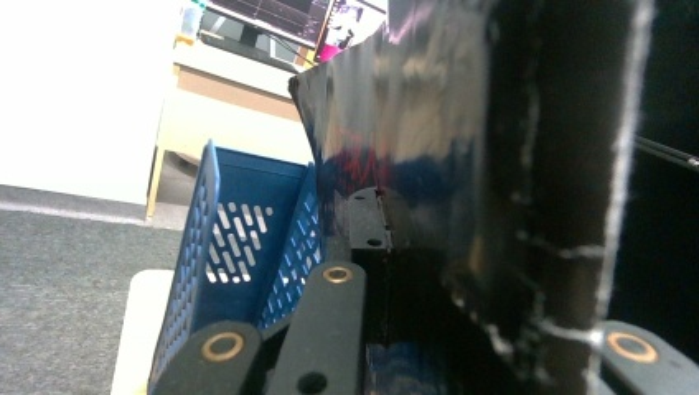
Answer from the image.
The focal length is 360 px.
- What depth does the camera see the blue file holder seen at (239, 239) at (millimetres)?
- I'd estimate 318 mm.
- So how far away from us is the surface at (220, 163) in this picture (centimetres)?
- That's 27.7 cm.
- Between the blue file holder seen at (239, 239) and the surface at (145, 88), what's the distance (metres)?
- Approximately 1.293 m.
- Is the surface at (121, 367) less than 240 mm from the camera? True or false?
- false
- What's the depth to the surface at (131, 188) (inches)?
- The surface at (131, 188) sits about 59.6 in away.
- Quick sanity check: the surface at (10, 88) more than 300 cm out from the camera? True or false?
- false
